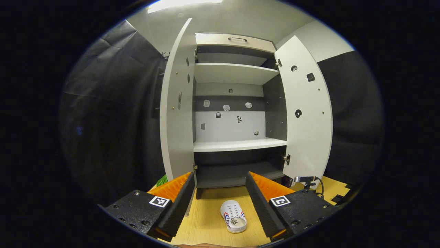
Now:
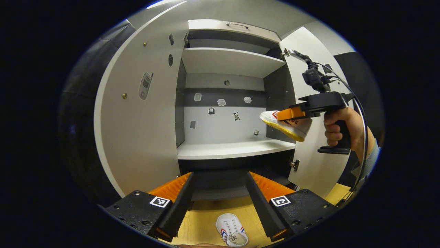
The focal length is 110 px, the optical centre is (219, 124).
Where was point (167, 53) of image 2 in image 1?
[186, 73]
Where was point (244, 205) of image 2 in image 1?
[244, 192]
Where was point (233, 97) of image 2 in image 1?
[236, 103]
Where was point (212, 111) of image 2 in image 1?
[219, 115]
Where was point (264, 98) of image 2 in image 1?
[263, 103]
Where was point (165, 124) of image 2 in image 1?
[187, 125]
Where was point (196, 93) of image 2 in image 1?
[205, 100]
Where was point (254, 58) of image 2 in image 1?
[252, 70]
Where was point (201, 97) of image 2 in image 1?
[209, 103]
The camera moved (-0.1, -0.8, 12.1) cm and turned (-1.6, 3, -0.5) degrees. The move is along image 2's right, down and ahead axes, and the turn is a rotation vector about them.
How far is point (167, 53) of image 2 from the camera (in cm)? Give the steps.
Same point in image 1: (186, 73)
Lens distortion: too large to triangulate
Depth by eye ≈ 18.1 cm
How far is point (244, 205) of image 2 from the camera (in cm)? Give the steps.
Same point in image 1: (244, 192)
Lens distortion: too large to triangulate
Depth by eye ≈ 36.4 cm
